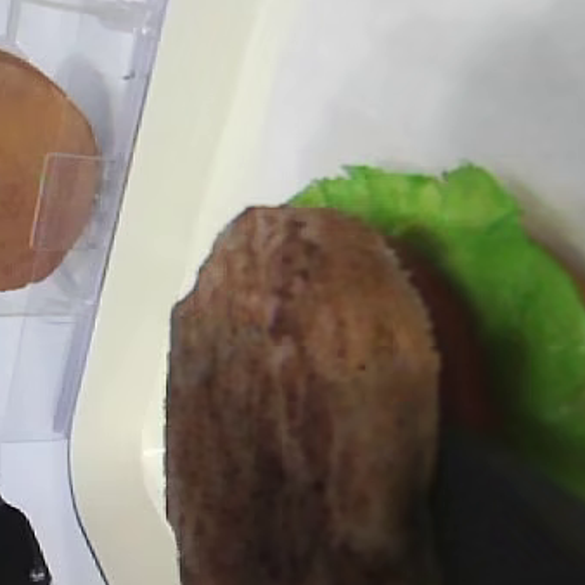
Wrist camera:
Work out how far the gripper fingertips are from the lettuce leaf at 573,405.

6.2 centimetres

